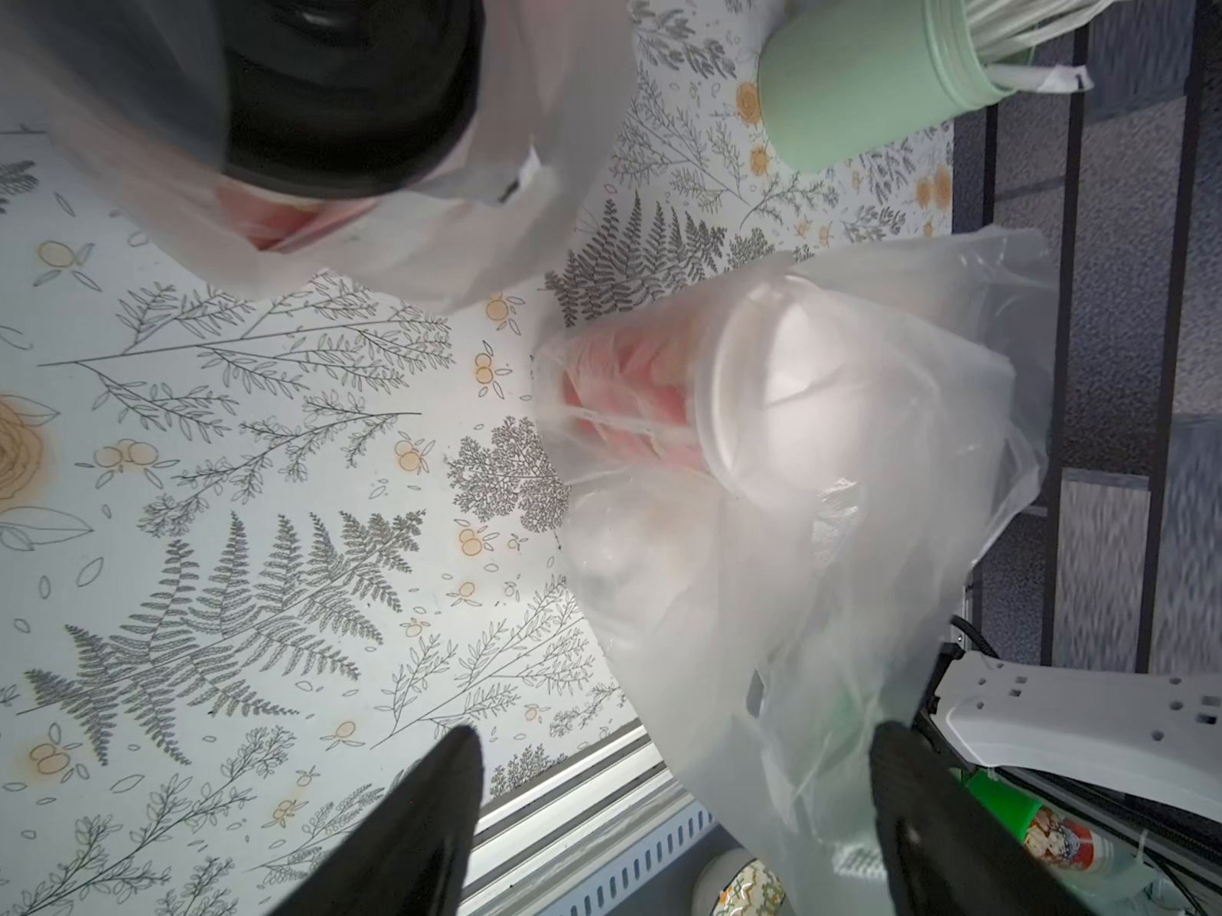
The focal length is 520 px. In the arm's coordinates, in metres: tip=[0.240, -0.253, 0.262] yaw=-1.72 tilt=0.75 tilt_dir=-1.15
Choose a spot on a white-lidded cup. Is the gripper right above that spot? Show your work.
White-lidded cup: pixel (786, 412)
Spot straight below the gripper: (399, 519)
Error right in the picture ≈ 0.090 m
Error up in the picture ≈ 0.056 m
Picture right, in the arm's axes = (cos(yaw), sin(yaw)) = (cos(-1.72), sin(-1.72)) = (-0.149, -0.989)
Picture up, in the arm's axes = (-sin(yaw), cos(yaw)) = (0.989, -0.149)
Move = error right × picture right + error up × picture up = 0.090 × (-0.149, -0.989) + 0.056 × (0.989, -0.149) = (0.042, -0.097) m
New position = tip + move = (0.240, -0.253) + (0.042, -0.097) = (0.282, -0.350) m
Length of the move = √(0.042² + (-0.097)²) = 0.106 m
Lined up (within 0.02 m)? 0.106 ≥ 0.02, so no
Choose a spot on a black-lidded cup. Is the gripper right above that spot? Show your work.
Black-lidded cup: pixel (350, 95)
Spot straight below the gripper: (399, 519)
Error right in the picture ≈ -0.038 m
Error up in the picture ≈ 0.119 m
Picture right, in the arm's axes = (cos(yaw), sin(yaw)) = (cos(-1.72), sin(-1.72)) = (-0.149, -0.989)
Picture up, in the arm's axes = (-sin(yaw), cos(yaw)) = (0.989, -0.149)
Move = error right × picture right + error up × picture up = -0.038 × (-0.149, -0.989) + 0.119 × (0.989, -0.149) = (0.123, 0.020) m
New position = tip + move = (0.240, -0.253) + (0.123, 0.020) = (0.363, -0.233) m
Length of the move = √(0.123² + 0.020²) = 0.125 m
Lined up (within 0.02 m)? 0.125 ≥ 0.02, so no
